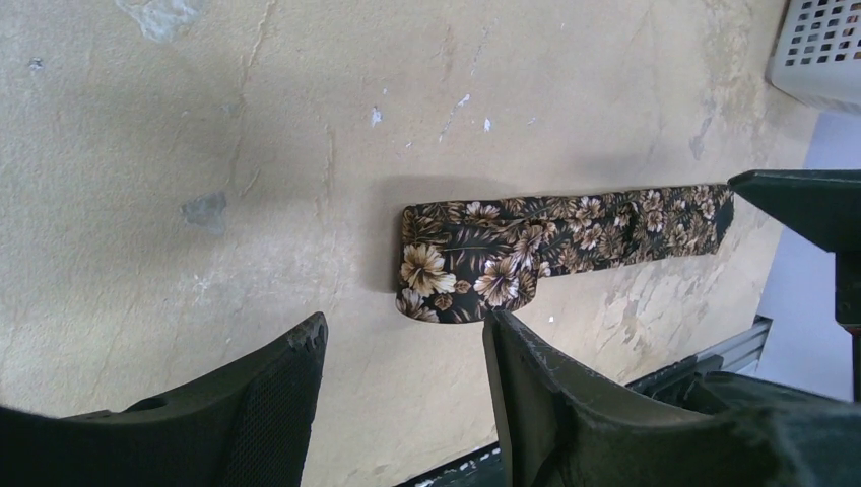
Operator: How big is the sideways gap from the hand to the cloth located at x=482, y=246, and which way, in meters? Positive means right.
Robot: 0.029
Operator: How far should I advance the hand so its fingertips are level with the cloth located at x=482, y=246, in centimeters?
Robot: 5.4
